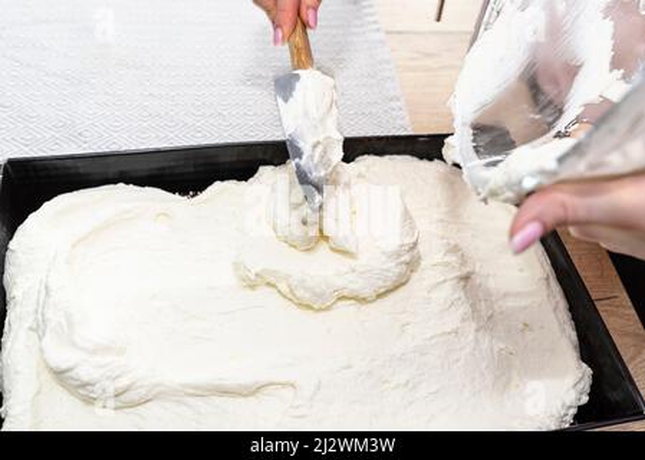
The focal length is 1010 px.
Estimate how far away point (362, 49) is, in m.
0.969
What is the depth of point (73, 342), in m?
0.661
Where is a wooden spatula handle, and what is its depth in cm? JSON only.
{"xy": [300, 48], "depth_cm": 74.8}
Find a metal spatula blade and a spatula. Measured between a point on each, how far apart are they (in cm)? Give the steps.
Metal spatula blade: at (298, 120), depth: about 70.3 cm
Spatula: at (309, 118), depth: about 70.5 cm
Gap across the image: about 0.8 cm
Depth gap = 70.5 - 70.3 = 0.2 cm
Straight-line distance = sqrt(gap across the image^2 + depth gap^2) = sqrt(0.8^2 + 0.2^2) = 0.8 cm
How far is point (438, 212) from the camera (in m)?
0.765
